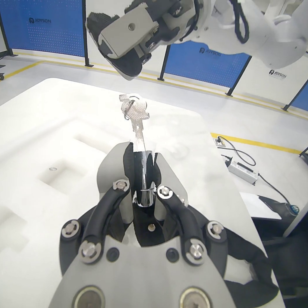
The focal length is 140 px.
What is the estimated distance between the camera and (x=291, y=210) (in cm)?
60.7

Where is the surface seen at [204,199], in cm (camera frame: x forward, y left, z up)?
(27.3, -9.7, -8.7)

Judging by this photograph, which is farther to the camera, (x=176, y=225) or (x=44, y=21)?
(x=44, y=21)

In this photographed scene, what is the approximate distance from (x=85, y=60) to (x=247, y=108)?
10.585 feet

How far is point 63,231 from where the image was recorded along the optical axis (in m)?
0.064

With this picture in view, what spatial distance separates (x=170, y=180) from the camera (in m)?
0.096

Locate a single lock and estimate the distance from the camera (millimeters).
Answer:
(143,180), 112 millimeters

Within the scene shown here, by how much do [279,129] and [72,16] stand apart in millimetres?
3889

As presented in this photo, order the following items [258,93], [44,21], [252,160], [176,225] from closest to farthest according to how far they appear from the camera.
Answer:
[176,225], [252,160], [44,21], [258,93]

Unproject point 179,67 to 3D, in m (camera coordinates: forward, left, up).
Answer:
(2.742, -0.504, 1.680)

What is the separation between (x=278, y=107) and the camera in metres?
3.209

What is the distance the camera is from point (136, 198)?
0.111 meters

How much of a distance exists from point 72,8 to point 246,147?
3.310 meters

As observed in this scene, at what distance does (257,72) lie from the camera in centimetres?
278.4

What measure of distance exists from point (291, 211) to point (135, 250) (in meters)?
0.849

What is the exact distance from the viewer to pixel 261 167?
1.505m

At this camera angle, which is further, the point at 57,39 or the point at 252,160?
the point at 57,39

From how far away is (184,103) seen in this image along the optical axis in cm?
225.8
